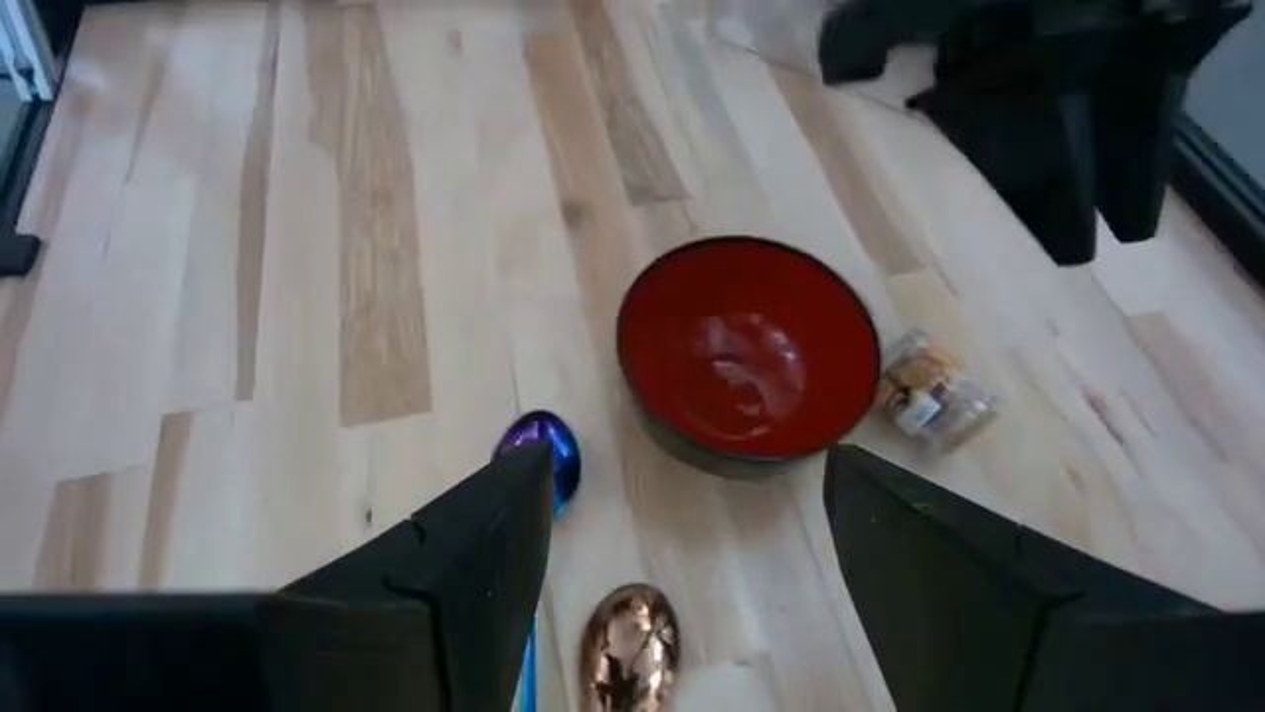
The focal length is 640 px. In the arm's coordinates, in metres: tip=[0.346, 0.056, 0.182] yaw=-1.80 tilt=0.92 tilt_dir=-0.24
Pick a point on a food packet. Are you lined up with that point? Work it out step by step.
Food packet: at (931, 388)
Spot straight below the gripper: (653, 637)
Error right in the picture ≈ 0.139 m
Error up in the picture ≈ 0.117 m
Picture right, in the arm's axes = (cos(yaw), sin(yaw)) = (cos(-1.80), sin(-1.80)) = (-0.227, -0.974)
Picture up, in the arm's axes = (-sin(yaw), cos(yaw)) = (0.974, -0.227)
Move = error right × picture right + error up × picture up = 0.139 × (-0.227, -0.974) + 0.117 × (0.974, -0.227) = (0.082, -0.162) m
New position = tip + move = (0.346, 0.056) + (0.082, -0.162) = (0.428, -0.106) m
Length of the move = √(0.082² + (-0.162)²) = 0.182 m
Lined up (within 0.02 m)? 0.182 ≥ 0.02, so no
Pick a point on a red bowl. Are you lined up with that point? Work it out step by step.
Red bowl: at (748, 355)
Spot straight below the gripper: (653, 637)
Error right in the picture ≈ 0.046 m
Error up in the picture ≈ 0.127 m
Picture right, in the arm's axes = (cos(yaw), sin(yaw)) = (cos(-1.80), sin(-1.80)) = (-0.227, -0.974)
Picture up, in the arm's axes = (-sin(yaw), cos(yaw)) = (0.974, -0.227)
Move = error right × picture right + error up × picture up = 0.046 × (-0.227, -0.974) + 0.127 × (0.974, -0.227) = (0.113, -0.074) m
New position = tip + move = (0.346, 0.056) + (0.113, -0.074) = (0.459, -0.018) m
Length of the move = √(0.113² + (-0.074)²) = 0.135 m
Lined up (within 0.02 m)? 0.135 ≥ 0.02, so no
